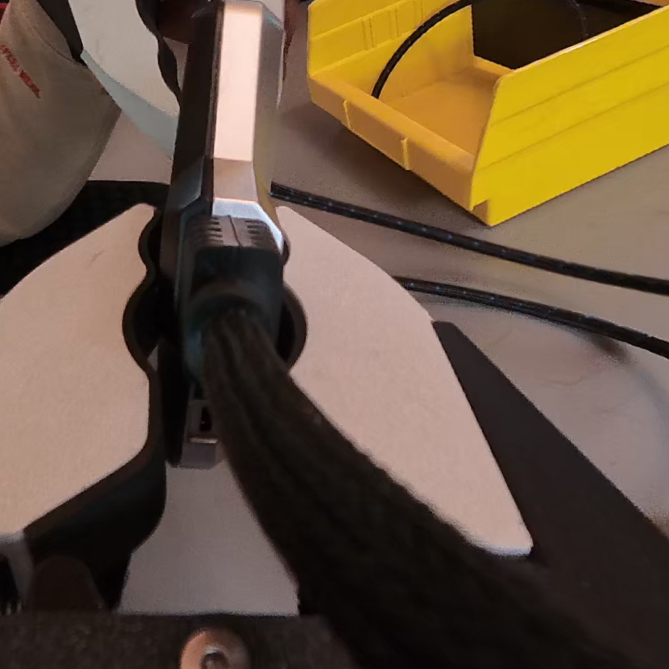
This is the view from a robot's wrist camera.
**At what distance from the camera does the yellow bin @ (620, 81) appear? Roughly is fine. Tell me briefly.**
0.34 m or so.

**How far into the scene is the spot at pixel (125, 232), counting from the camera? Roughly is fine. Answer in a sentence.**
It's roughly 0.11 m from the lens.

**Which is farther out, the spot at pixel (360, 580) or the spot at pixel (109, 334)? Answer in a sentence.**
The spot at pixel (109, 334) is deeper.

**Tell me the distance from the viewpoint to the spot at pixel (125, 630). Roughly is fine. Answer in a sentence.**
That's 0.05 m.

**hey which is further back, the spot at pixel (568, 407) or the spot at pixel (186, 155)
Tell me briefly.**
the spot at pixel (568, 407)

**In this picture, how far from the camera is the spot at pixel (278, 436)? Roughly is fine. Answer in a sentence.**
Its depth is about 0.07 m.

